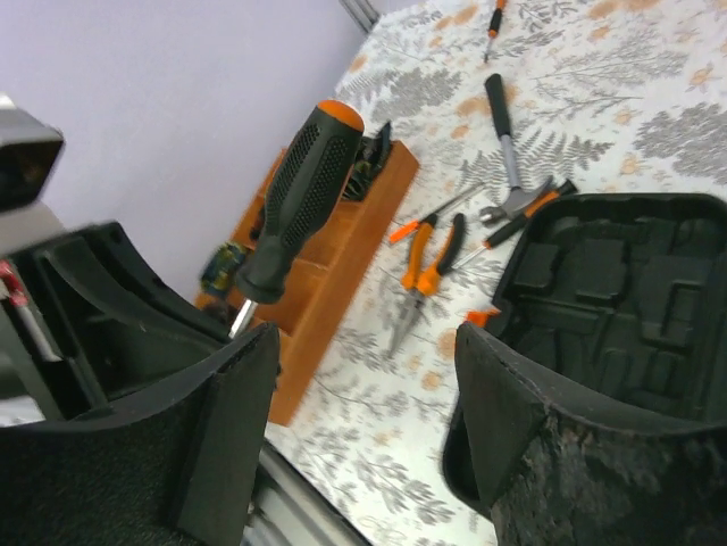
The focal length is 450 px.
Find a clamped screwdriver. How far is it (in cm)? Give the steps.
Position in the image: (311, 175)
Opposite edges: (265, 209), (314, 234)
Size in pixels = sqrt((314 - 265)^2 + (234 - 209)^2) = 55 px
True size: about 2.3 cm
Distance = focal length * true size / size in pixels = 450 * 2.3 / 55 = 18.8 cm
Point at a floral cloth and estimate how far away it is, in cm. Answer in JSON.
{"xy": [617, 82], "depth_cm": 42.5}
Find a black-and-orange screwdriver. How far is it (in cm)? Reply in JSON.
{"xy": [493, 31], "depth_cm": 57.5}
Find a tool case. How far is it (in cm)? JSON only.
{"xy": [609, 296], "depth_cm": 31.1}
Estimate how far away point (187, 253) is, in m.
0.746
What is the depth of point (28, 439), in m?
0.043
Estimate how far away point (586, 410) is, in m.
0.076
